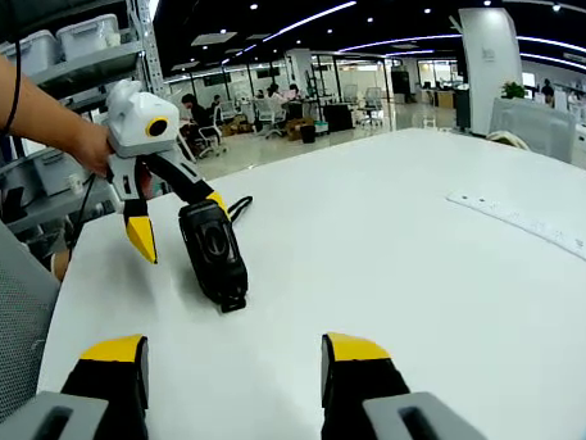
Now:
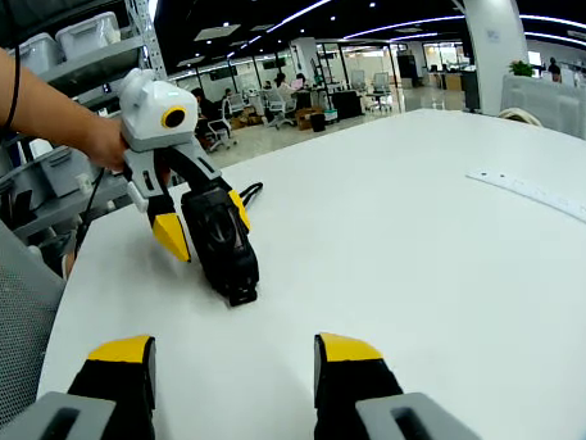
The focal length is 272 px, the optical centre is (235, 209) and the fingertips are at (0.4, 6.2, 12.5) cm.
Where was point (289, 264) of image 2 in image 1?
[276, 275]
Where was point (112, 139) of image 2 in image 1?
[98, 144]
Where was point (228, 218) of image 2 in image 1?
[223, 233]
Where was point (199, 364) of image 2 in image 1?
[192, 365]
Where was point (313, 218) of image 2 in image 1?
[300, 233]
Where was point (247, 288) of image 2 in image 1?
[237, 296]
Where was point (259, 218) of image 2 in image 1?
[248, 230]
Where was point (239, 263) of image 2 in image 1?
[230, 273]
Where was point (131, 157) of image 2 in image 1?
[114, 161]
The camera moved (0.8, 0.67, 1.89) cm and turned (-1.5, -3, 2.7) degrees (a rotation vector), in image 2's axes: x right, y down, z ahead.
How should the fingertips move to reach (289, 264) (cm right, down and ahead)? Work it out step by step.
Same point in image 1: (276, 275)
Lens distortion: small
Corrected for the turn = (276, 275) rotated by (1.5, 3, -2.7) degrees = (293, 266)
Parallax in x = 293 − 289 = 4 px, too small to triangulate
Depth by eye ≈ 24.9 cm
Right of the camera ≈ 5.0 cm
Down from the camera ≈ 5.2 cm
Offset = (right, down, depth) − fingertips = (5.0, 5.2, 24.9) − (0.4, 6.2, 12.5) = (4.6, -1.0, 12.4) cm
Between the fingers? no
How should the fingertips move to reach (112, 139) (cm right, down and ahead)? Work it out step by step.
Same point in image 1: (98, 144)
Lens distortion: too large to triangulate
Depth by eye ≈ 28.8 cm
Right of the camera ≈ -14.5 cm
Down from the camera ≈ -8.2 cm
Offset = (right, down, depth) − fingertips = (-14.5, -8.2, 28.8) − (0.4, 6.2, 12.5) = (-14.9, -14.4, 16.3) cm
Between the fingers? no
